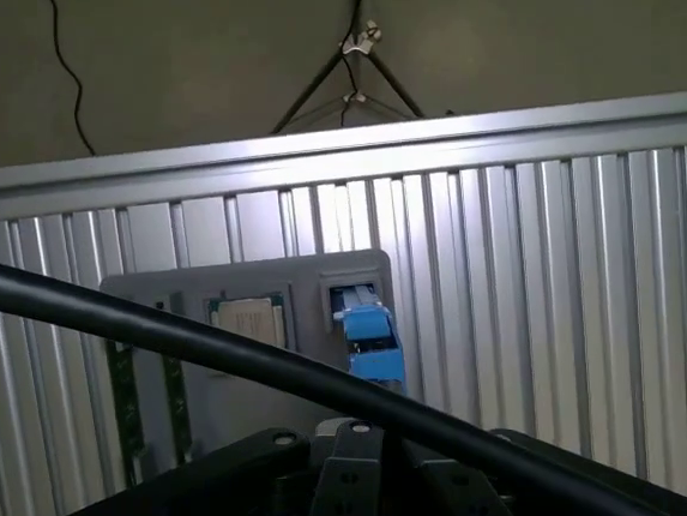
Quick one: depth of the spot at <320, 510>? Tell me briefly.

7.5 cm.

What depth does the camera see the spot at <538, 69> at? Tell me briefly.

Close to 118.6 cm.

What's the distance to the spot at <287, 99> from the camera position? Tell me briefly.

Approximately 116.9 cm.

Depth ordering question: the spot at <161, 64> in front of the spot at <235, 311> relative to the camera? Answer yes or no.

no

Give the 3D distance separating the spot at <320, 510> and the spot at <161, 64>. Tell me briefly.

~129.8 cm

